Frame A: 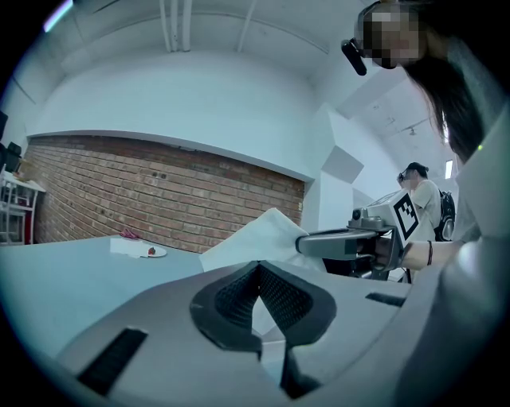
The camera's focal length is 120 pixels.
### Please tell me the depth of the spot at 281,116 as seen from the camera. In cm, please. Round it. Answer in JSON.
{"estimate_cm": 88}

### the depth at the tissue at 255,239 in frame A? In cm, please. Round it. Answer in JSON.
{"estimate_cm": 15}

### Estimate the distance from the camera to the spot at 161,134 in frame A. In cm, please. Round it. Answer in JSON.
{"estimate_cm": 59}

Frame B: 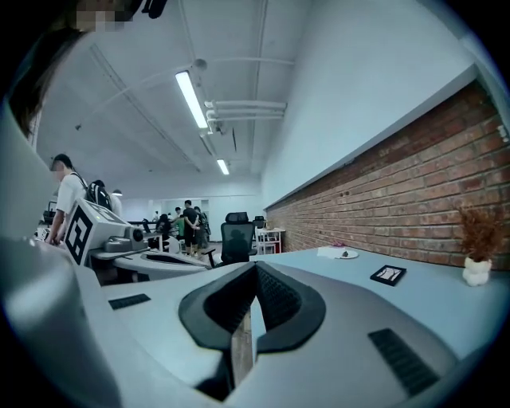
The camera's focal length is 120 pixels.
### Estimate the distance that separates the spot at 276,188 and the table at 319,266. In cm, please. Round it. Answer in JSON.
{"estimate_cm": 228}

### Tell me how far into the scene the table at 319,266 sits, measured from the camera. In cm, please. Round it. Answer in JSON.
{"estimate_cm": 58}

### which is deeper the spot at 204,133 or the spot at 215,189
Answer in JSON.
{"estimate": "spot at 215,189"}

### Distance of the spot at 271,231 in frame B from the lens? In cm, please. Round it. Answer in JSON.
{"estimate_cm": 266}

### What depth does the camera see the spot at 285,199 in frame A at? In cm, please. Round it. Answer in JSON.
{"estimate_cm": 92}

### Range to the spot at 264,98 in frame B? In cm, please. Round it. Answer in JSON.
{"estimate_cm": 182}

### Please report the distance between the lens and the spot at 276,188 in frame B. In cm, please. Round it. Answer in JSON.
{"estimate_cm": 275}

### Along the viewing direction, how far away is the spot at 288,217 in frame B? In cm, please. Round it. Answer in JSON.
{"estimate_cm": 233}

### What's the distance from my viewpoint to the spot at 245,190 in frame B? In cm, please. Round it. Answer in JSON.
{"estimate_cm": 522}

